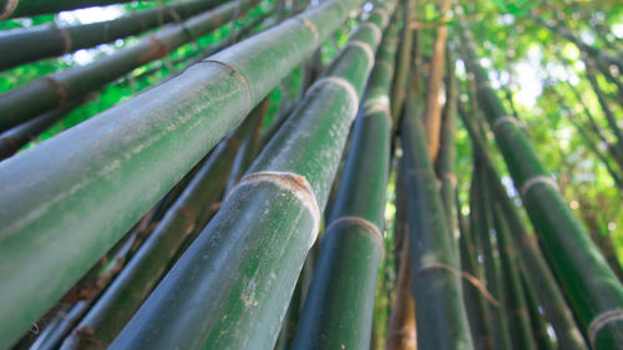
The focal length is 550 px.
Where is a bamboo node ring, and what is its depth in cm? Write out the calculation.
Location: (287, 186)
Opposite edges: (251, 173), (319, 209)
Size in the image = √((319 - 251)² + (209 - 173)²) = 77 px
Actual size ≈ 9.6 cm
Distance = focal length · actual size / size in the image = 550 · 9.6 / 77 = 68.6 cm
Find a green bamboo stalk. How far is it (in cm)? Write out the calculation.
Location: (354, 228)
Opposite edges: (329, 348), (394, 24)
Size in the image = √((394 - 329)² + (348 - 24)²) = 330 px
Actual size ≈ 51.4 cm
Distance = focal length · actual size / size in the image = 550 · 51.4 / 330 = 85.7 cm
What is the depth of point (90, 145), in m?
0.53
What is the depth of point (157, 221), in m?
1.12
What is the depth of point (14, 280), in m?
0.45
